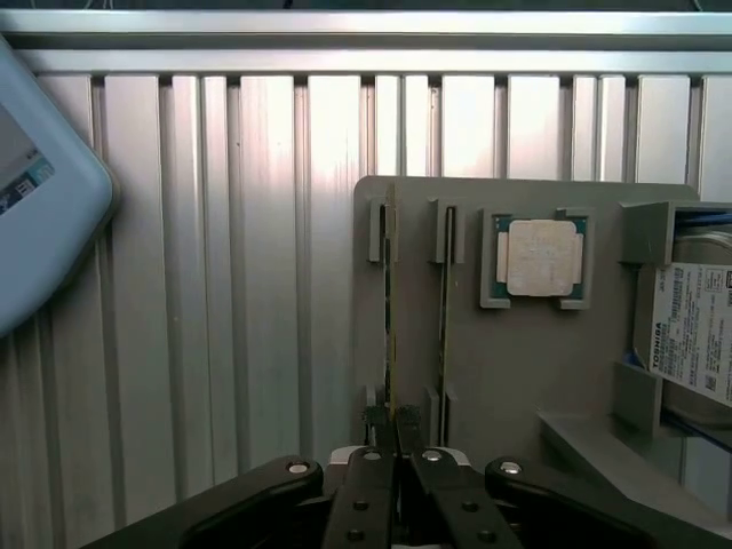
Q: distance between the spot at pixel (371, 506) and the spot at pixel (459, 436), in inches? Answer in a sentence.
The spot at pixel (459, 436) lies at a distance from the spot at pixel (371, 506) of about 8 in.
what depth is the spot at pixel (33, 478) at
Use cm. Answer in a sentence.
The spot at pixel (33, 478) has a depth from the camera of 28 cm.
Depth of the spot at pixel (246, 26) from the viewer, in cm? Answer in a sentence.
The z-distance from the camera to the spot at pixel (246, 26) is 26 cm.
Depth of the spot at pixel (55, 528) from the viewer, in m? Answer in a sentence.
The spot at pixel (55, 528) has a depth from the camera of 0.28 m.
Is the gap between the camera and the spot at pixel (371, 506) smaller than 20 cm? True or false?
True.
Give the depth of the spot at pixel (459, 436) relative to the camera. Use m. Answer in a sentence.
The camera sees the spot at pixel (459, 436) at a depth of 0.28 m.
